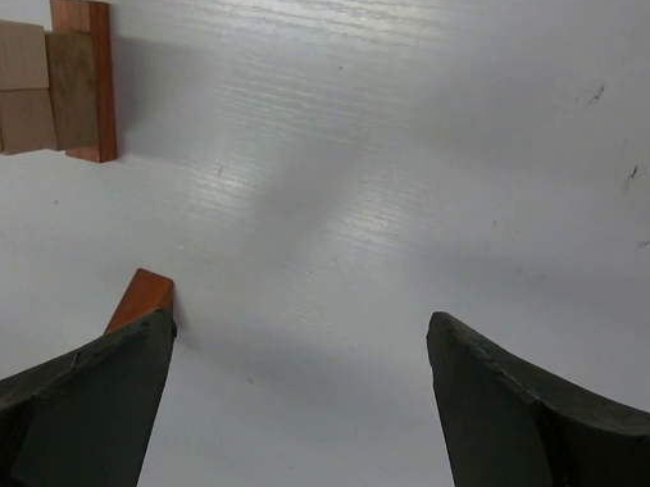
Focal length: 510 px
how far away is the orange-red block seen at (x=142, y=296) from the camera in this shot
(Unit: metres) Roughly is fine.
Close to 0.33 metres.

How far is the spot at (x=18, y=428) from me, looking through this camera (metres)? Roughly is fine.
The camera is 0.07 metres from the spot at (x=18, y=428).

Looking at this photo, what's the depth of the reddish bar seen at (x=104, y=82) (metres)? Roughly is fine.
Depth: 0.29 metres.

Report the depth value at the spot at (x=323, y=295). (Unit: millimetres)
Depth: 286 millimetres.

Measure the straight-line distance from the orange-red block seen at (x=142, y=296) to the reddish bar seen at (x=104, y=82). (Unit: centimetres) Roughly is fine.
I'd say 13 centimetres.

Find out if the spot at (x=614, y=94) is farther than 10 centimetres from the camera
Yes.

